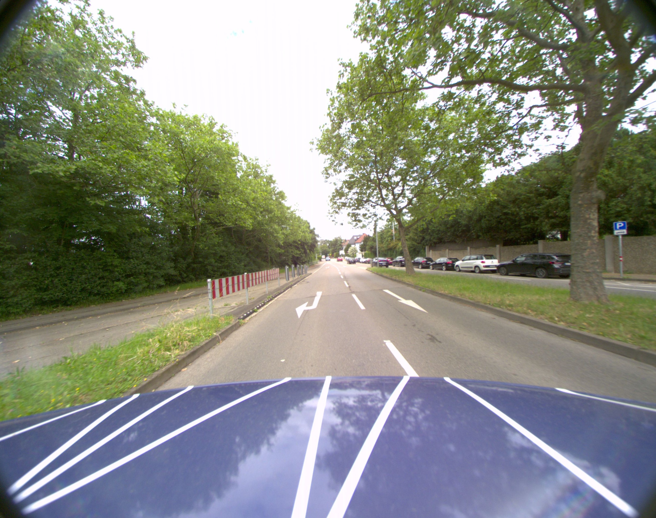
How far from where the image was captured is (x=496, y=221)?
21164 mm

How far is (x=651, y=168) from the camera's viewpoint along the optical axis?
1229 centimetres

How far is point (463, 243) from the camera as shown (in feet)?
90.6

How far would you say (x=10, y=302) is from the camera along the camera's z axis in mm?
8579

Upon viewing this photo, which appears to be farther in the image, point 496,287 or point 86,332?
point 496,287

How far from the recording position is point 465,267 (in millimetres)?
21269

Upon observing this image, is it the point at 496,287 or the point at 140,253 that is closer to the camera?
the point at 496,287

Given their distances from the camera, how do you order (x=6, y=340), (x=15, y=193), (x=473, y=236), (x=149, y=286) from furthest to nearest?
(x=473, y=236)
(x=149, y=286)
(x=15, y=193)
(x=6, y=340)

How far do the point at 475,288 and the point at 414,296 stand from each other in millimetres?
2579

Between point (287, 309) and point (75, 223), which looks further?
point (75, 223)

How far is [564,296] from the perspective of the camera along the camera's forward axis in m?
7.19

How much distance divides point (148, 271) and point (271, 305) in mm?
9328

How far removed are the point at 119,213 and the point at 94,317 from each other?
5883 millimetres

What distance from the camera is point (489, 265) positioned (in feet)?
62.8

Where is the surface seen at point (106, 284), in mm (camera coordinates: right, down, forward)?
(-10724, 1102, 11091)

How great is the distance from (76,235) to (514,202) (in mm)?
29807

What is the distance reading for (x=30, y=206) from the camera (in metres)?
8.97

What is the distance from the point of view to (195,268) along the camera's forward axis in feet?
62.6

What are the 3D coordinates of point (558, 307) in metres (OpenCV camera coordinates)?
(5.59, 1.12, 5.62)

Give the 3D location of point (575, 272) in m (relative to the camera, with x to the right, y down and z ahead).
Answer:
(5.93, 0.27, 5.55)

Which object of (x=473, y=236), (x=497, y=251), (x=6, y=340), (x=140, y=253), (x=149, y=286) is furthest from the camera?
(x=473, y=236)

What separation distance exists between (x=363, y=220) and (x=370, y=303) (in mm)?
14988

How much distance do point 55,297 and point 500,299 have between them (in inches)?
652
